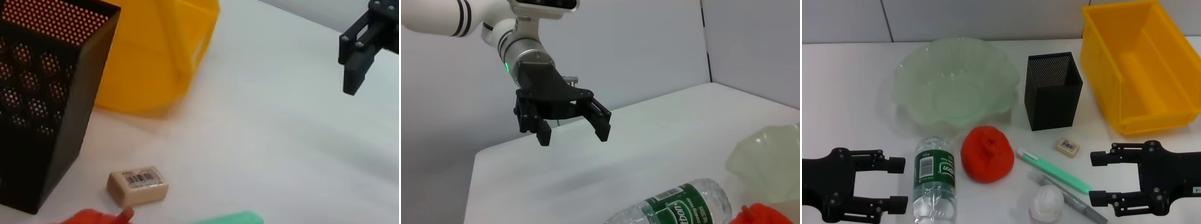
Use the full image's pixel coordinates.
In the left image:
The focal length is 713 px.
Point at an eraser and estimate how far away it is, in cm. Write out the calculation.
Location: (136, 185)
Edge pixels: (106, 191), (167, 184)
Size in pixels = sqrt((167 - 106)**2 + (191 - 184)**2) = 61 px
Actual size ~ 3.7 cm
Depth = focal length * actual size / size in pixels = 713 * 3.7 / 61 = 43.2 cm
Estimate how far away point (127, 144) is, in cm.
50.2
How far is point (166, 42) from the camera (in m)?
0.505
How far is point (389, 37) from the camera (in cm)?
48.7
